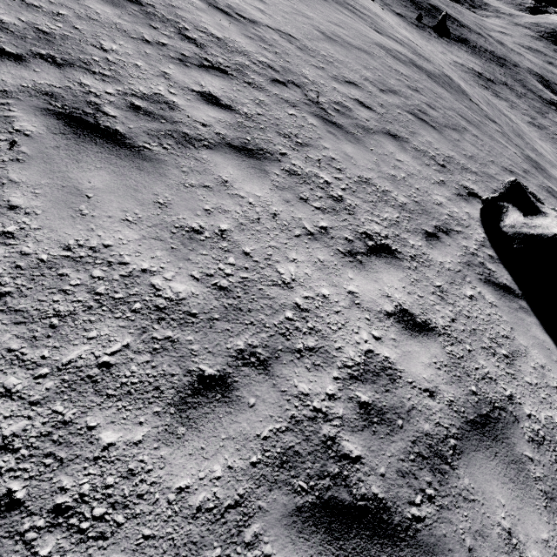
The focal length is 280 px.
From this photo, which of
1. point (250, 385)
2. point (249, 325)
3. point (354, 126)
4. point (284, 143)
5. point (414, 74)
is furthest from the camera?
point (414, 74)

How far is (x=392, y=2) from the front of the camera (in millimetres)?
67938

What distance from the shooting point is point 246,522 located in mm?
1644

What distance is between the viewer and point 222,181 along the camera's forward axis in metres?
3.23

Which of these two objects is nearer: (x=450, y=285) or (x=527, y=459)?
(x=527, y=459)

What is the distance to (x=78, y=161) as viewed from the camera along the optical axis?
2.59 m

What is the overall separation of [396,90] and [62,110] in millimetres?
8971

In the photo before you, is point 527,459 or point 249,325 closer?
point 249,325

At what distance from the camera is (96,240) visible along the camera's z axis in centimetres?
223

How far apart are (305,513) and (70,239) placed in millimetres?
2566

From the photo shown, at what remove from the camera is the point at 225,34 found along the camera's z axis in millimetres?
5719

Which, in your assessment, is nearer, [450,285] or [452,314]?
[452,314]

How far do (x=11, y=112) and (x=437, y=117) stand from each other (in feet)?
33.2

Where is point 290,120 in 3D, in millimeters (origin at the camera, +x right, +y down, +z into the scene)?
(201, -2705, 4770)

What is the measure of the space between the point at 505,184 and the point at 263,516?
21.9ft

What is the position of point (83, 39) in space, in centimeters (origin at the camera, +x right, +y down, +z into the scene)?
(-260, -318, 370)

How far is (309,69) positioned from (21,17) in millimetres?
5249

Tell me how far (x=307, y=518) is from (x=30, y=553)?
4.73 ft

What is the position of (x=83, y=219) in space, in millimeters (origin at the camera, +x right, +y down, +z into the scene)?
(-1600, -483, 2291)

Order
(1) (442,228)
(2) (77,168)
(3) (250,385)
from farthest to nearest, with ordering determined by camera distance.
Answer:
(1) (442,228) → (2) (77,168) → (3) (250,385)

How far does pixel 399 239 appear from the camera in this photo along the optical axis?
13.2 feet

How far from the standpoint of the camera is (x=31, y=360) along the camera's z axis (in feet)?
5.47

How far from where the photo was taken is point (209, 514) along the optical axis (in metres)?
1.60
